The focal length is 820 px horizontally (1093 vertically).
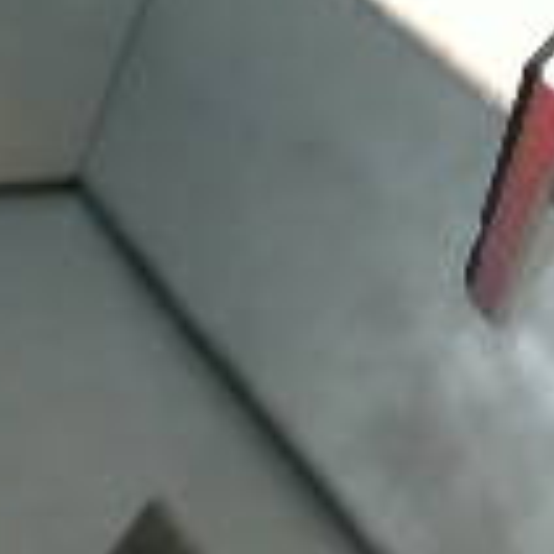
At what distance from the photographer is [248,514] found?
15.41 inches

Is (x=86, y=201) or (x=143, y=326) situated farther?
(x=86, y=201)

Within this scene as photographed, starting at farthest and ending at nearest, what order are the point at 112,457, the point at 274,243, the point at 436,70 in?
the point at 436,70 → the point at 274,243 → the point at 112,457

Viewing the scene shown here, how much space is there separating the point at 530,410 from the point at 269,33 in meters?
0.24

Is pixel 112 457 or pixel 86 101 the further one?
pixel 86 101

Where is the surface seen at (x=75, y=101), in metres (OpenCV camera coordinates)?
(-0.126, -0.083, 0.509)

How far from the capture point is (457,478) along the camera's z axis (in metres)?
0.41

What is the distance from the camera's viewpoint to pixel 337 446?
1.383 ft

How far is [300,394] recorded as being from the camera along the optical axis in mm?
435

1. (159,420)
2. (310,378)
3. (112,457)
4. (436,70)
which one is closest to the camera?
(112,457)

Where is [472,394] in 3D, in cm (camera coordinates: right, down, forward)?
(10.0, 4.5, 42.3)

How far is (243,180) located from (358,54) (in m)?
0.10

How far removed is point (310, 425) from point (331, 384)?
0.067 ft

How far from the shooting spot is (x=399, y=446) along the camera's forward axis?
1.369 feet

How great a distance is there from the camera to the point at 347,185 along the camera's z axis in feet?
1.57

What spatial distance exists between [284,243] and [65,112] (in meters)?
0.15

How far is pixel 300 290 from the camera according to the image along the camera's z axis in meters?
0.46

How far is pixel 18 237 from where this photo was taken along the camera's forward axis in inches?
17.87

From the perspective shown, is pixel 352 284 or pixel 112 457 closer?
pixel 112 457

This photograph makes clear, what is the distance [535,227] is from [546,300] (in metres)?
0.34

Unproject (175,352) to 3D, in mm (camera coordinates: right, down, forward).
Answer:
(-56, 31, 450)

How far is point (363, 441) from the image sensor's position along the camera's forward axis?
42.1 cm

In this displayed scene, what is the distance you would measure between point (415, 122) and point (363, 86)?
38mm
